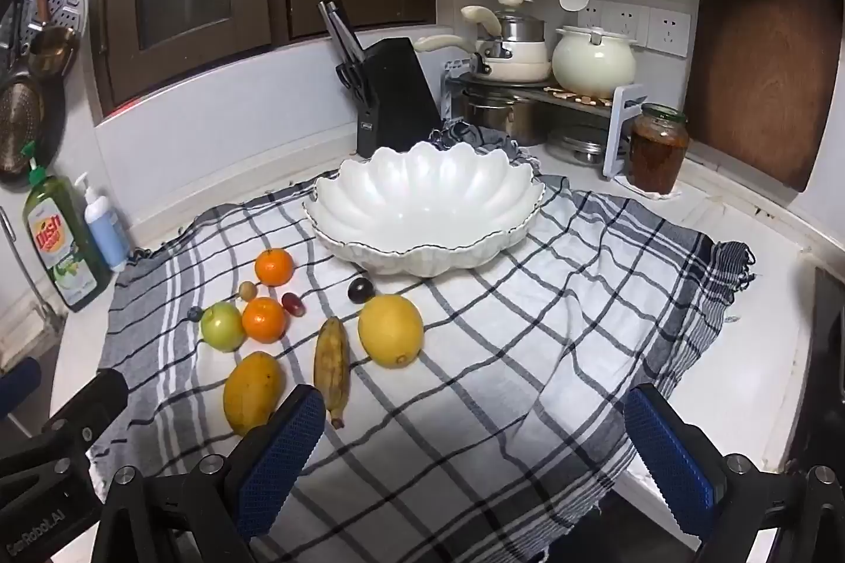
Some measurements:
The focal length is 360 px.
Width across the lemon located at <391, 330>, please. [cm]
Approximately 5.5 cm.
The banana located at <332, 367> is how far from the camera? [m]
Approximately 0.273 m.
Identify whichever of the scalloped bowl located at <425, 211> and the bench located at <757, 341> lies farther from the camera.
The scalloped bowl.
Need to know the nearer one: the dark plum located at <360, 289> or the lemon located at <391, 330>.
The lemon.
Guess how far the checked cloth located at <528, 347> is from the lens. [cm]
Approximately 32.1 cm.
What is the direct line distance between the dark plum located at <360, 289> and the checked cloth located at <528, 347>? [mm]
Approximately 173 mm.
